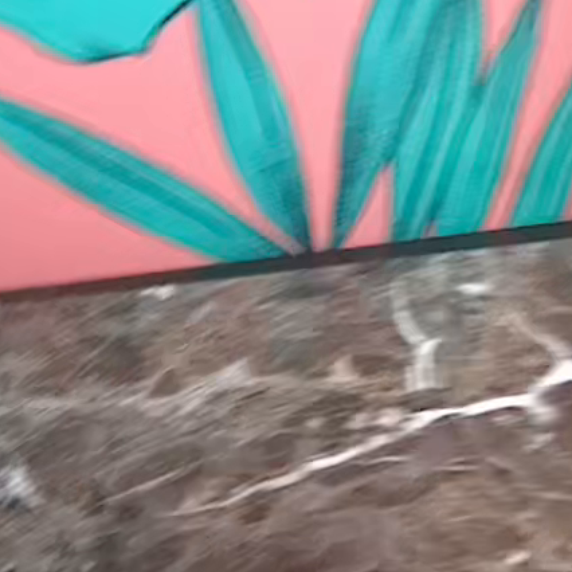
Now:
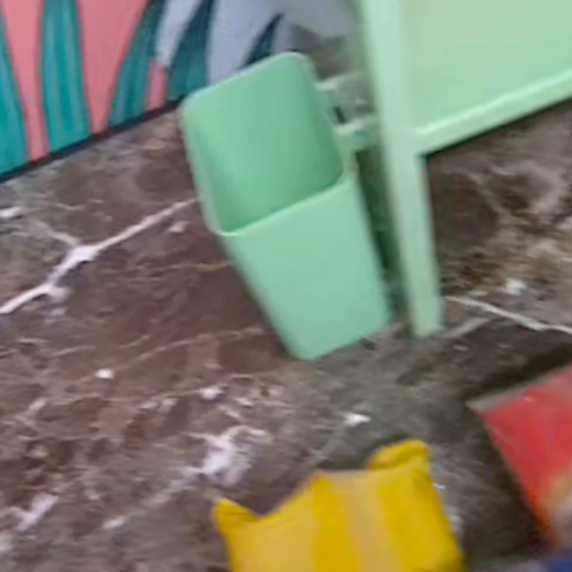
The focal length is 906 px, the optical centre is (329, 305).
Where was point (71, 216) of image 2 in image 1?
[557, 318]
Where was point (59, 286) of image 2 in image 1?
[542, 404]
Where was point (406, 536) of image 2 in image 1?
out of view
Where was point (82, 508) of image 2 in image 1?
out of view
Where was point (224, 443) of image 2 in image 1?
out of view
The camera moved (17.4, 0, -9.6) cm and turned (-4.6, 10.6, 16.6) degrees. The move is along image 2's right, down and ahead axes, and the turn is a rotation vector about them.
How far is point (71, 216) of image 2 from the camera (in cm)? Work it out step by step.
In image 1: (557, 318)
Lens distortion: small, but non-square pixels can throw off triangulation
Depth ~ 53.8 cm
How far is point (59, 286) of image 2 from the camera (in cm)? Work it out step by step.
In image 1: (542, 404)
Lens distortion: small, but non-square pixels can throw off triangulation
Depth ~ 50.6 cm
